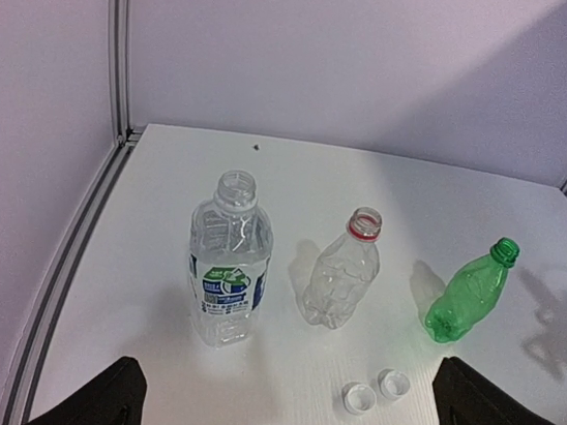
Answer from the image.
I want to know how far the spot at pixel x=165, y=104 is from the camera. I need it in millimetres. Around 639 millimetres
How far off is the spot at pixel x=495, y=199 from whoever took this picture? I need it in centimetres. Around 68.1 centimetres
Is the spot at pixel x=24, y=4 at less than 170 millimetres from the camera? No
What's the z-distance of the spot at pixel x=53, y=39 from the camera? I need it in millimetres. Around 338 millimetres
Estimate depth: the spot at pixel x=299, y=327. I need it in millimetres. Around 385 millimetres
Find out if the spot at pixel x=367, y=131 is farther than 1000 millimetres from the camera No
